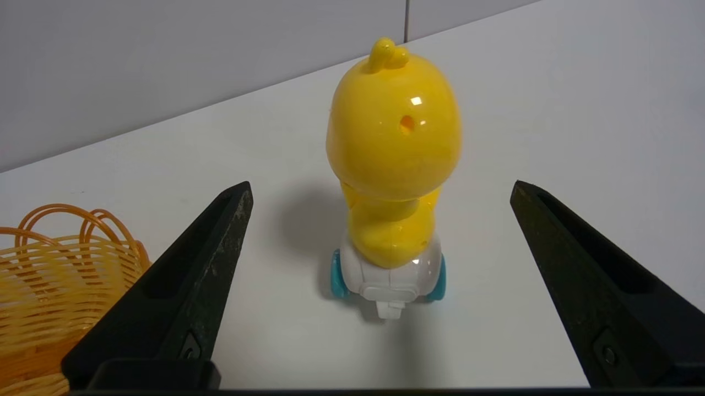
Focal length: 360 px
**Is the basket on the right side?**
No, it's on the left.

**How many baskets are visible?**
There is one basket.

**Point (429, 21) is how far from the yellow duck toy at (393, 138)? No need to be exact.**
about 30 cm

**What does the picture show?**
A glossy yellow toy on a white base with teal sides stands on a white surface between two black gripper fingers, with part of a yellow-orange woven basket at the left.

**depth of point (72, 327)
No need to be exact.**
about 18 cm

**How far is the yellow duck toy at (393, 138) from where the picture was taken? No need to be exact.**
about 12 cm

